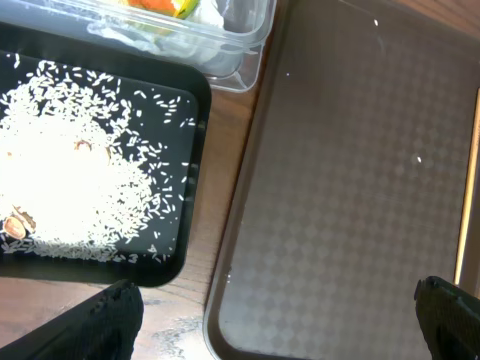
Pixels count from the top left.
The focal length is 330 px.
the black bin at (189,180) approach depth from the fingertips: 20.8 cm
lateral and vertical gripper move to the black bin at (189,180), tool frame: 8.3 cm to the left and 6.5 cm down
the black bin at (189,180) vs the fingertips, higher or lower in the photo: higher
